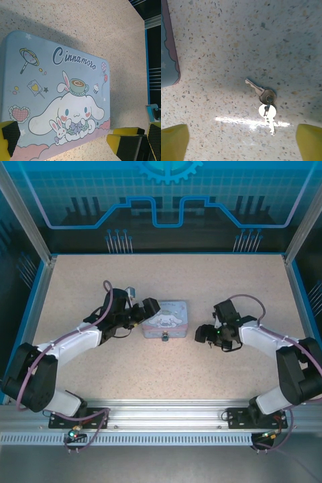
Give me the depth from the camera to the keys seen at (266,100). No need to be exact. The keys seen at (266,100) have a depth from the camera of 4 inches.
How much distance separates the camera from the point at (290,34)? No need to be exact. The point at (290,34) is at a depth of 4 inches.
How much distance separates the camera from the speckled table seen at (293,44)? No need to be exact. The camera's distance to the speckled table seen at (293,44) comes out to 4 inches.
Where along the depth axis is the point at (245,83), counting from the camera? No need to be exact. Relative to the camera, the point at (245,83) sits at a depth of 5 inches.
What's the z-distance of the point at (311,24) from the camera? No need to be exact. The estimated depth of the point at (311,24) from the camera is 4 inches.
